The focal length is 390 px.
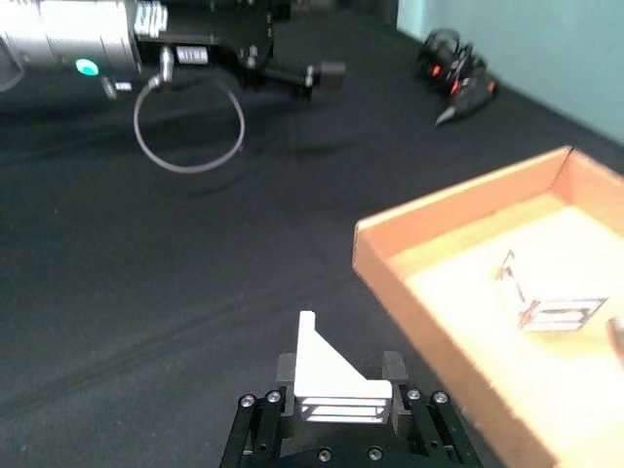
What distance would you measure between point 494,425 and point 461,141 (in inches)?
11.22

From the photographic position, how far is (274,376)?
0.215 meters

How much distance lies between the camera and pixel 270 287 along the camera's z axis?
0.259 m

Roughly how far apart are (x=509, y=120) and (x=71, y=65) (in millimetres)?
413

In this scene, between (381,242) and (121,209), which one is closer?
(381,242)

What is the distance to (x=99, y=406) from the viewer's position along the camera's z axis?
203 mm

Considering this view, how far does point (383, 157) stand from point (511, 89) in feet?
0.763

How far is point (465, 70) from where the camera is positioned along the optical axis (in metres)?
0.425

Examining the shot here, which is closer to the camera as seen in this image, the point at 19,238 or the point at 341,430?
the point at 341,430

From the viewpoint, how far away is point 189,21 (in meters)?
0.270

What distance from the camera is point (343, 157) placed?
0.366 metres

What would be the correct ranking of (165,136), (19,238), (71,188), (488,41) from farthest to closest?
(488,41) → (165,136) → (71,188) → (19,238)

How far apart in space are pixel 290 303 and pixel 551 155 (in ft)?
0.767

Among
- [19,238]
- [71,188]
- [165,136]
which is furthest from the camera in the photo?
[165,136]

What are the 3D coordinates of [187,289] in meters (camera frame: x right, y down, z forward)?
(-0.083, 0.036, 0.257)

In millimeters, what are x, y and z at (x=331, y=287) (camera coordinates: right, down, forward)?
(14, 35, 259)

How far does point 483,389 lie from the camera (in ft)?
0.584

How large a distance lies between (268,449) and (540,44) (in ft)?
2.759

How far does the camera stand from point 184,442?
0.626 feet

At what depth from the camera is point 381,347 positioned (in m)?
0.228

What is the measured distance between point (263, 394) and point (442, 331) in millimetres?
101

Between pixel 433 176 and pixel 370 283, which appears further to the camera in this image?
pixel 433 176

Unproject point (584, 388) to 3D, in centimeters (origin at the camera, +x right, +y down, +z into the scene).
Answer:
(15.0, 8.5, 20.9)
